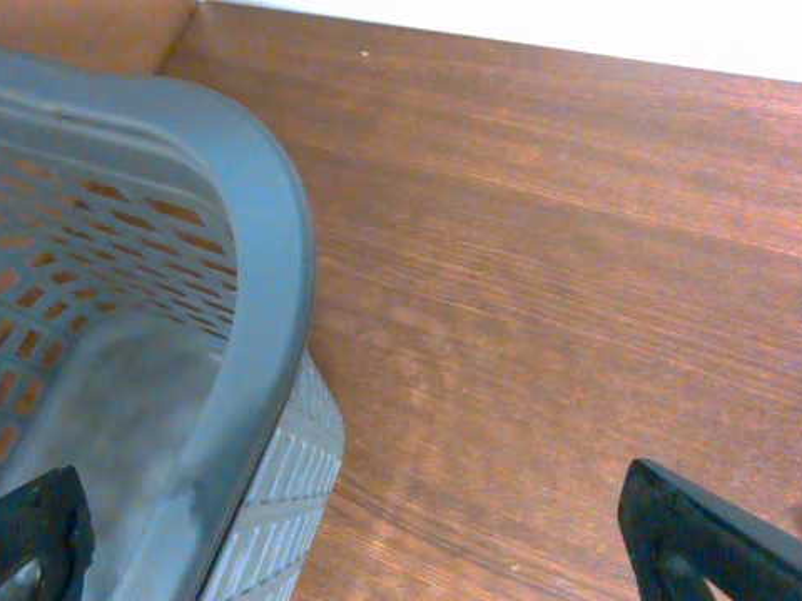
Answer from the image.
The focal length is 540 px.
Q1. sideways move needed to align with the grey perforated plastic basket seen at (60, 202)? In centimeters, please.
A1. 13.5 cm left or so.

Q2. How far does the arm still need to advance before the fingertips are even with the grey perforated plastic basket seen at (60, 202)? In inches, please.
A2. The grey perforated plastic basket seen at (60, 202) is 6.7 in ahead.

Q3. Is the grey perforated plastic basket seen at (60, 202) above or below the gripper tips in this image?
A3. In the image, the grey perforated plastic basket seen at (60, 202) is above the gripper tips.

